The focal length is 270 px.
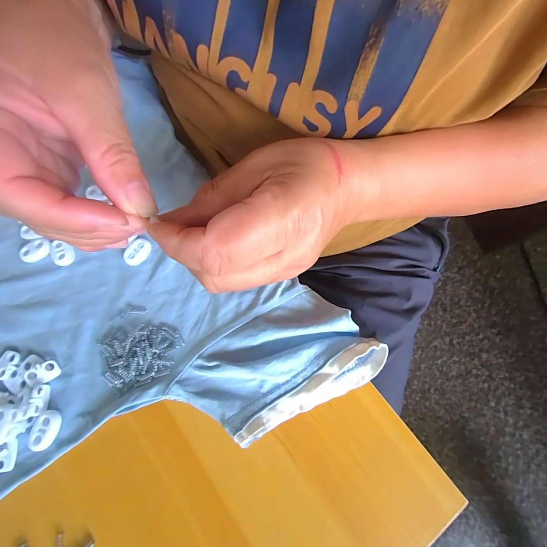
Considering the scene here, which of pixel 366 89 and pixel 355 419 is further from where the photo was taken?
pixel 355 419

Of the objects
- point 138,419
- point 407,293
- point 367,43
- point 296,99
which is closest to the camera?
point 367,43

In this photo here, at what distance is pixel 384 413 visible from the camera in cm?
17.7

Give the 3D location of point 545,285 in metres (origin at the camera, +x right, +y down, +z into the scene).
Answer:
(0.782, 0.036, 0.767)

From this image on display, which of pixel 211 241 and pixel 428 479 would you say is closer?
pixel 211 241

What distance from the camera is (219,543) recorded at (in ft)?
0.516

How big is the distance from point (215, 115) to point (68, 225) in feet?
0.437

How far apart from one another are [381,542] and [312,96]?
26.0cm

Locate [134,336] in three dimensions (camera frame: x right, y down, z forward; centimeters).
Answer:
(-9.7, 4.4, 18.6)

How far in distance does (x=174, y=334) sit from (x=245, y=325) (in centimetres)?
5.1

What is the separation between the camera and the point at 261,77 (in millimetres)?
150

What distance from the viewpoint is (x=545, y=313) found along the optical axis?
74.1 centimetres

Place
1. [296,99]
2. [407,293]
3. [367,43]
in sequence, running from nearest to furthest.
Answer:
[367,43] < [296,99] < [407,293]

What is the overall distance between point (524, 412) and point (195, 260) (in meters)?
0.941

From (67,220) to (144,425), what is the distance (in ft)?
0.458

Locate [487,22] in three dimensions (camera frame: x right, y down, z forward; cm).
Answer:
(8.7, -10.2, 10.8)

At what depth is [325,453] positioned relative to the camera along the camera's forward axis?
0.563ft

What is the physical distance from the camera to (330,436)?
17.5 cm

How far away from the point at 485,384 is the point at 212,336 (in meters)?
0.817

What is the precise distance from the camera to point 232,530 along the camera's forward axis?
159 mm

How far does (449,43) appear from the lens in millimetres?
118

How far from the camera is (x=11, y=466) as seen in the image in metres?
0.165

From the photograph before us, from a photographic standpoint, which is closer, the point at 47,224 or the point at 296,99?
the point at 47,224
